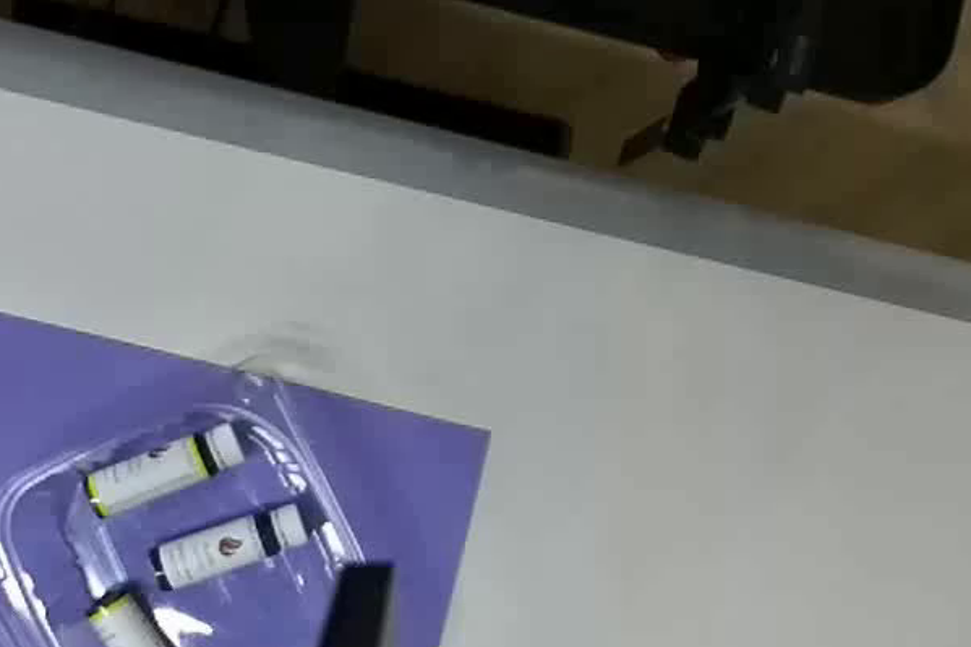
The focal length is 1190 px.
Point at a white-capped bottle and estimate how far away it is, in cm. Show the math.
Pixel: (192, 458)
Edges: (87, 499), (236, 440)
Span in the image = √((236 − 87)² + (499 − 440)²) = 160 px
True span ≈ 7.9 cm
Depth = focal length × true span / span in the image = 1190 × 7.9 / 160 = 58.8 cm
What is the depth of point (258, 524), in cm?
61.6
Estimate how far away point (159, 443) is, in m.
0.617
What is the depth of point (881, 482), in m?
0.691
